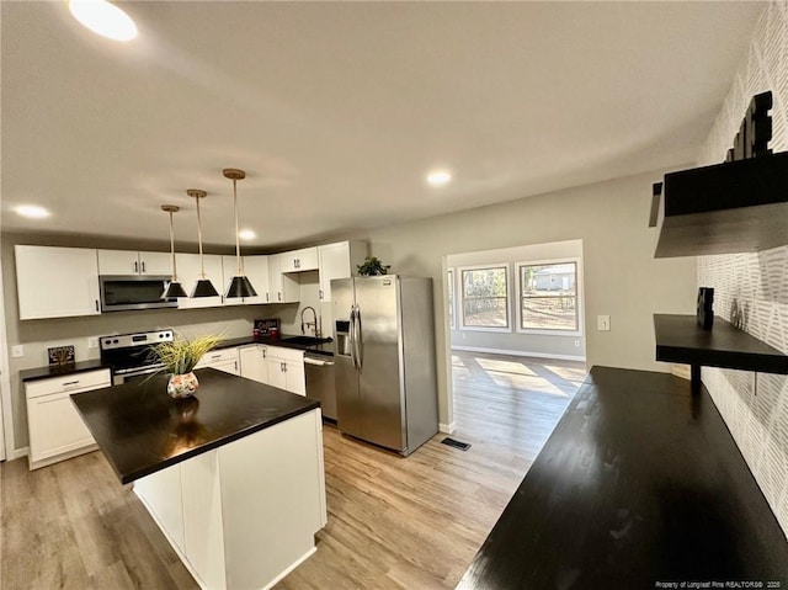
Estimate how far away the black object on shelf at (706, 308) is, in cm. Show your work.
Edge pixels: (705, 286), (704, 330)
Actual size ≈ 16.5 cm
Size in the image = √((705 - 704)² + (330 - 286)²) = 44 px
Focal length ≈ 310 px
Distance from the camera = focal length × actual size / size in the image = 310 × 16.5 / 44 = 116.2 cm
